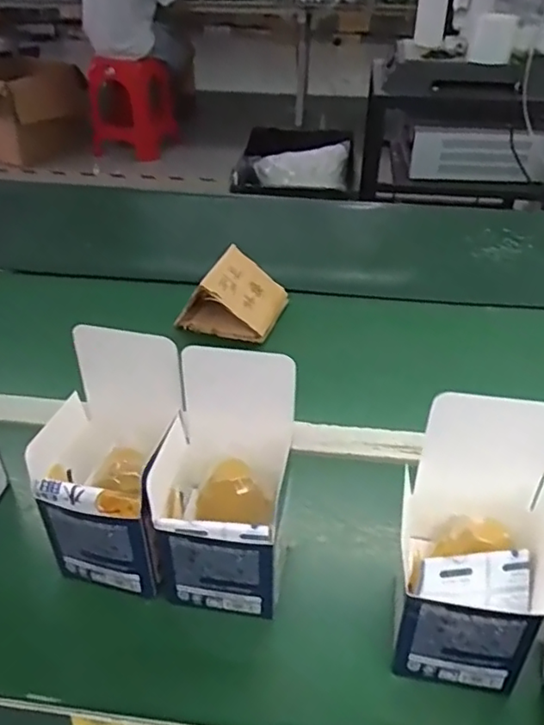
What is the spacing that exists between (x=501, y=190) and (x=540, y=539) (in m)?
1.957

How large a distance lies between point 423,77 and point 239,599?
80.31 inches

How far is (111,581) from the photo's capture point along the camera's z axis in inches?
18.30

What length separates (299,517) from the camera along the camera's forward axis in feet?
1.668

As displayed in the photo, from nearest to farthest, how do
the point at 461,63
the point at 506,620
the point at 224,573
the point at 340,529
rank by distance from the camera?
the point at 506,620
the point at 224,573
the point at 340,529
the point at 461,63

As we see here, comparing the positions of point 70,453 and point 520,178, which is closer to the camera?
point 70,453

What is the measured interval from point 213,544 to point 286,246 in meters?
0.586

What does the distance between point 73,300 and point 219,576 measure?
1.675 ft

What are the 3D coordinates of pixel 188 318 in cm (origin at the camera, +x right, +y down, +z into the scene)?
(-10.4, -5.5, 75.9)

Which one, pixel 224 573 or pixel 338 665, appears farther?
pixel 338 665

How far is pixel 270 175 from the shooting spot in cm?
270.7

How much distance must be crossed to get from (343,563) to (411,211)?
63.4 centimetres

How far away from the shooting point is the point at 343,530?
53.0 centimetres

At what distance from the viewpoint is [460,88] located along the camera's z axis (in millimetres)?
2083

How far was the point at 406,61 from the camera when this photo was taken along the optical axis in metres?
2.009

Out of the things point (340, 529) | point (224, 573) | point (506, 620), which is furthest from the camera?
point (340, 529)

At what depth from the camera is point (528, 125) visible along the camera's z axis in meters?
1.944

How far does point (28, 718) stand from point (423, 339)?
25.18 inches

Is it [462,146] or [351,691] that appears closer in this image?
[351,691]

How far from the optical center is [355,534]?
535 mm

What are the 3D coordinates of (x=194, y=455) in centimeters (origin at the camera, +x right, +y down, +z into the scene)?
(-6.1, 7.2, 47.6)

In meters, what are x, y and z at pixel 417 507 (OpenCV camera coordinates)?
(0.103, 0.103, 0.431)

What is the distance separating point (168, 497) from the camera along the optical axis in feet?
1.398
